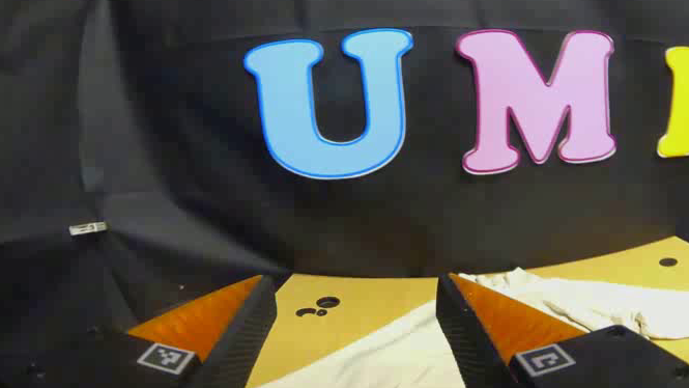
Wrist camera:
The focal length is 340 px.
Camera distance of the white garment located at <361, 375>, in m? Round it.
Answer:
0.46
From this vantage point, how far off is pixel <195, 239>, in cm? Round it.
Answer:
78
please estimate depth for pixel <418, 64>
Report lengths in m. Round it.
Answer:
0.55
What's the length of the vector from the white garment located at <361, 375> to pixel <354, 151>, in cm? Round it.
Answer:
46
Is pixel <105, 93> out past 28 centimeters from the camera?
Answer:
yes
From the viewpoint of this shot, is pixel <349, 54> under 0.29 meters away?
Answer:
no
